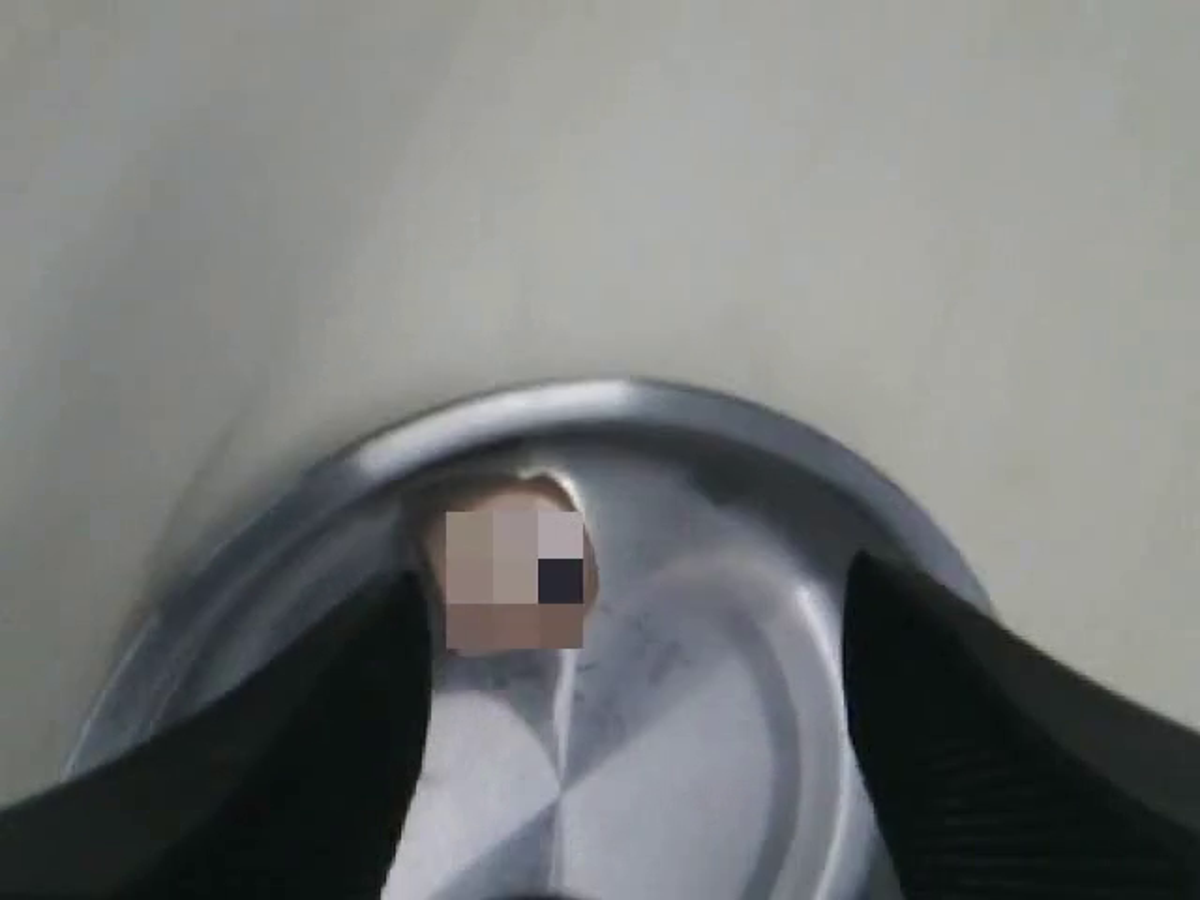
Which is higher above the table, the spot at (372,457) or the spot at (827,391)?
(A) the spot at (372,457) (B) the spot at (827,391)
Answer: A
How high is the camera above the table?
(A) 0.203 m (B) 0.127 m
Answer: A
